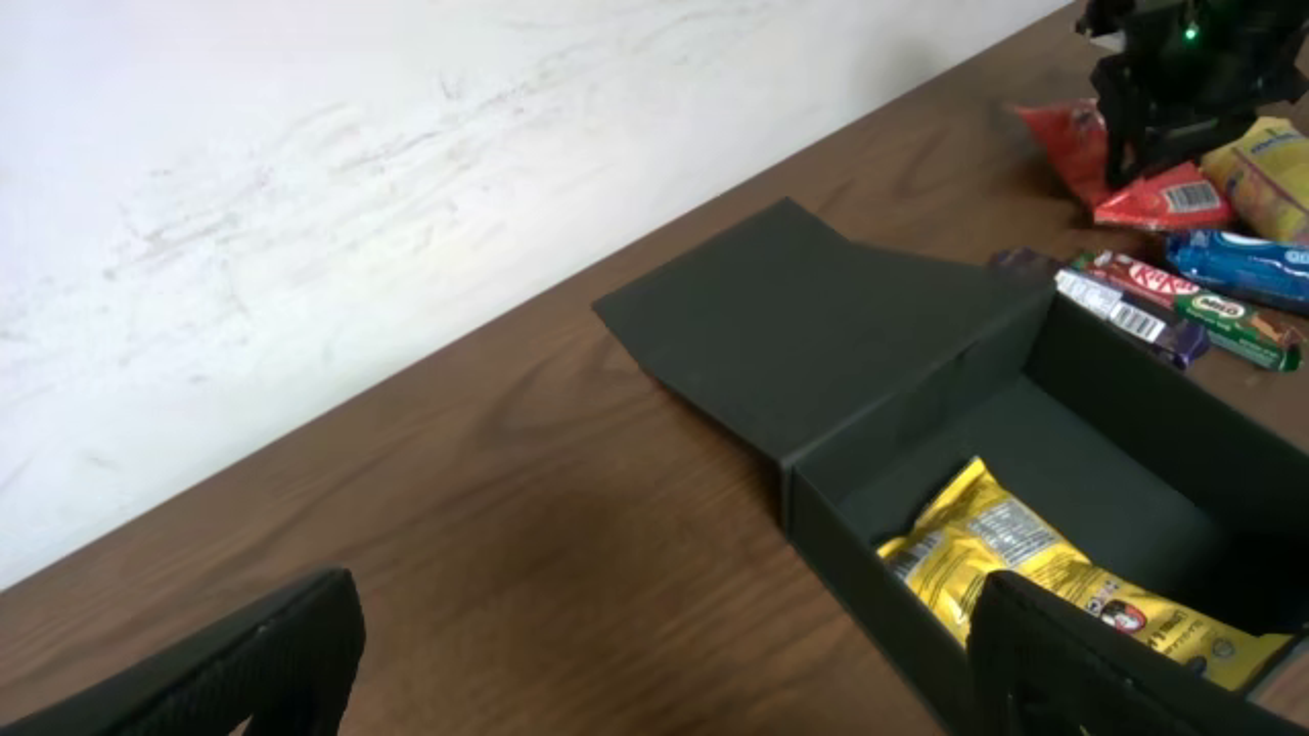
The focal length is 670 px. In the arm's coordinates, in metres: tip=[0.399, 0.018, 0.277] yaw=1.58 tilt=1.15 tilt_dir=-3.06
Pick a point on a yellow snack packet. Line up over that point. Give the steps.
Yellow snack packet: at (978, 532)
Going straight down, the gripper lands: below the picture
Error right in the picture ≈ 0.134 m
Error up in the picture ≈ 0.122 m
Picture right, in the arm's axes = (cos(yaw), sin(yaw)) = (cos(1.58), sin(1.58)) = (-0.009, 1.000)
Picture up, in the arm's axes = (-sin(yaw), cos(yaw)) = (-1.000, -0.009)
Move = error right × picture right + error up × picture up = 0.134 × (-0.009, 1.000) + 0.122 × (-1.000, -0.009) = (-0.123, 0.133) m
New position = tip + move = (0.399, 0.018) + (-0.123, 0.133) = (0.276, 0.151) m
Length of the move = √((-0.123)² + 0.133²) = 0.181 m
Lined up already (within 0.02 m)? 0.181 ≥ 0.02, so no
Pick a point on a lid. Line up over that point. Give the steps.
Lid: at (784, 326)
Going straight down, the gripper lands: below the picture
Error right in the picture ≈ 0.051 m
Error up in the picture ≈ 0.286 m
Picture right, in the arm's axes = (cos(yaw), sin(yaw)) = (cos(1.58), sin(1.58)) = (-0.009, 1.000)
Picture up, in the arm's axes = (-sin(yaw), cos(yaw)) = (-1.000, -0.009)
Move = error right × picture right + error up × picture up = 0.051 × (-0.009, 1.000) + 0.286 × (-1.000, -0.009) = (-0.286, 0.048) m
New position = tip + move = (0.399, 0.018) + (-0.286, 0.048) = (0.113, 0.066) m
Length of the move = √((-0.286)² + 0.048²) = 0.290 m
Lined up already (within 0.02 m)? 0.290 ≥ 0.02, so no
